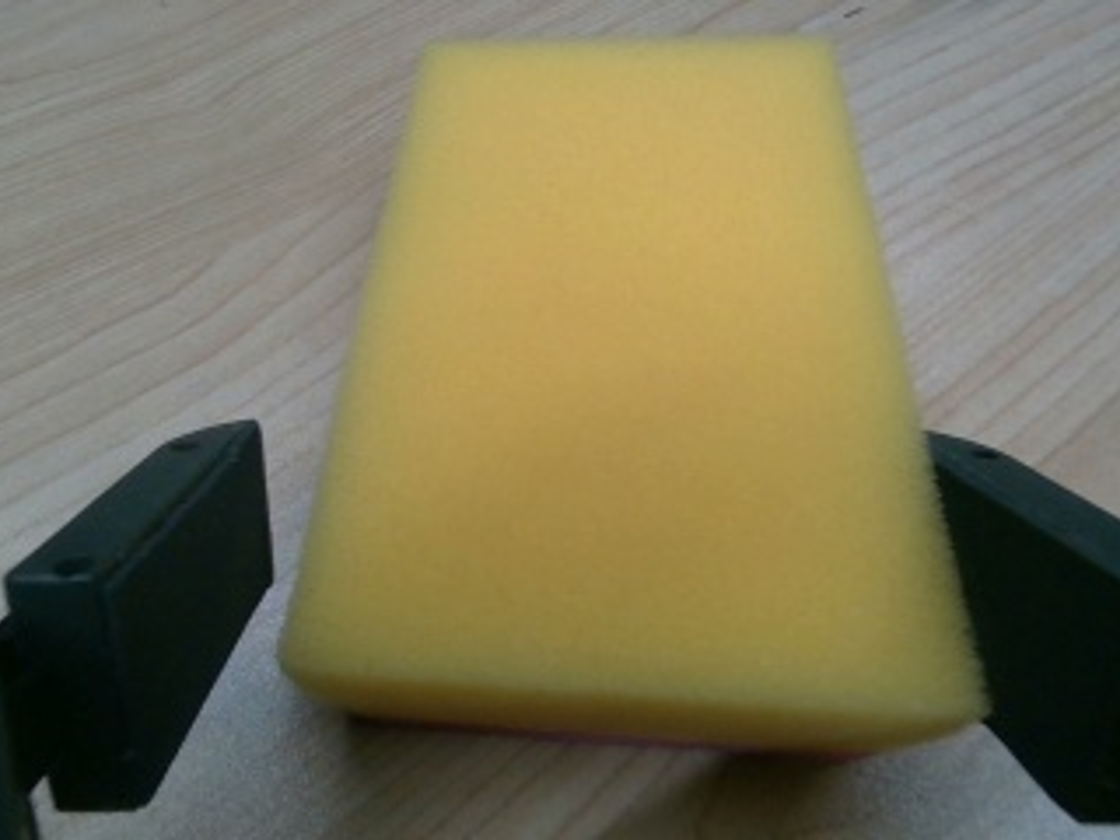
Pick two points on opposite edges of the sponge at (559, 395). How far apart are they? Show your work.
Actual size ≈ 6.4 cm
Opposite edges: (341, 395), (911, 395)
Size in pixels = 911 - 341 = 570 px
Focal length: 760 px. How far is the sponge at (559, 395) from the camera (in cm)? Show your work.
Depth = focal length × actual size / size in pixels = 760 × 6.4 / 570 = 8.5 cm
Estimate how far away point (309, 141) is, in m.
0.169
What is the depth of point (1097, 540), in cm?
6.5
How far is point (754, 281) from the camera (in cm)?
9.0
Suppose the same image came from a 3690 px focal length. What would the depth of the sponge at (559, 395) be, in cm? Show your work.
Depth = focal length × actual size / size in pixels = 3690 × 6.4 / 570 = 41.4 cm
